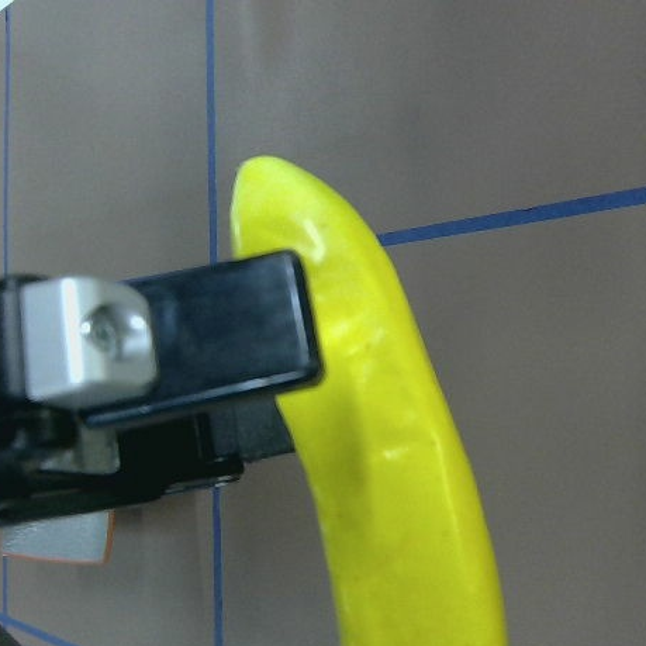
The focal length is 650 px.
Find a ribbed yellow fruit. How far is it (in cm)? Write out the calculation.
Position in the image: (377, 439)
Edges: (294, 438), (444, 400)
Size in the image = √((444 − 294)² + (438 − 400)²) = 155 px
Actual size ≈ 3.5 cm
Depth = focal length × actual size / size in the image = 650 × 3.5 / 155 = 14.7 cm
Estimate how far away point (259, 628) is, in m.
0.56
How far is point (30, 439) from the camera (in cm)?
10.7
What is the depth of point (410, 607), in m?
0.13
